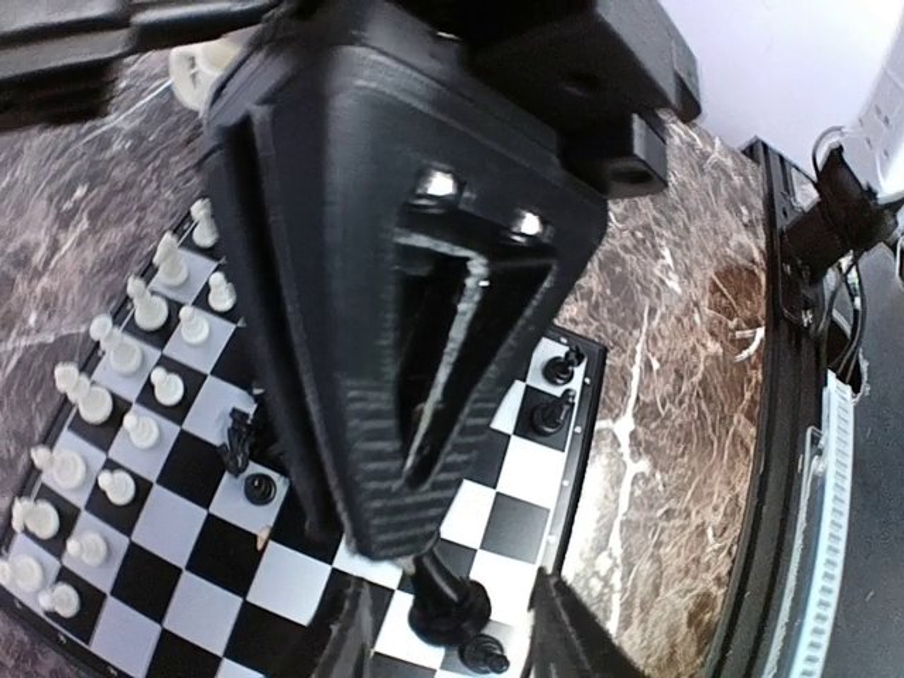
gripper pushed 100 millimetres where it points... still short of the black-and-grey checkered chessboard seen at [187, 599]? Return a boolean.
False
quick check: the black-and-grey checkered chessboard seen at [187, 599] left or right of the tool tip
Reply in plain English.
Measured against the claw, the black-and-grey checkered chessboard seen at [187, 599] lies left.
